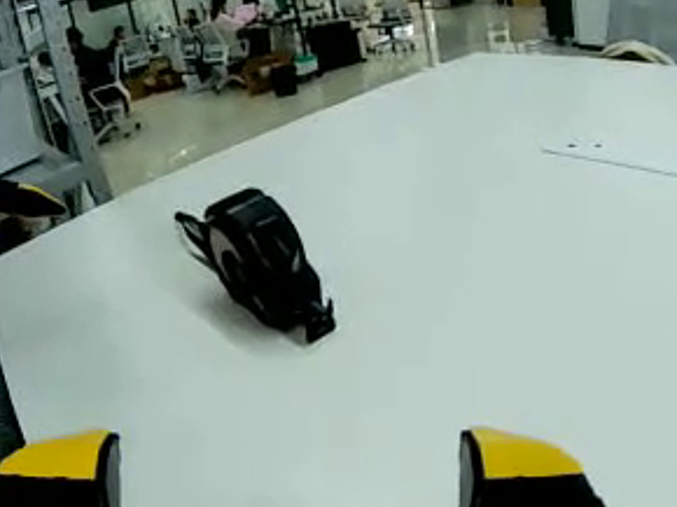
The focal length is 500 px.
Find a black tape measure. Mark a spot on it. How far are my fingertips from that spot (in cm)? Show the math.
Where the fingertips would meet: pixel (306, 434), depth ≈ 12.5 cm
Black tape measure: pixel (246, 234), depth ≈ 31.9 cm
Ahead = object depth − fingertip depth = 31.9 − 12.5 = 19.4 cm
Right of the fingertips ≈ -3.3 cm
Down from the fingertips ≈ -4.4 cm
Total distance = √(ahead² + right² + down²) = √(19.4² + (-3.3)² + (-4.4)²) = 20.2 cm
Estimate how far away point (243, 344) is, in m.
0.331
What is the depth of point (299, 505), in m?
0.205
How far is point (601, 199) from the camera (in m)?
0.395
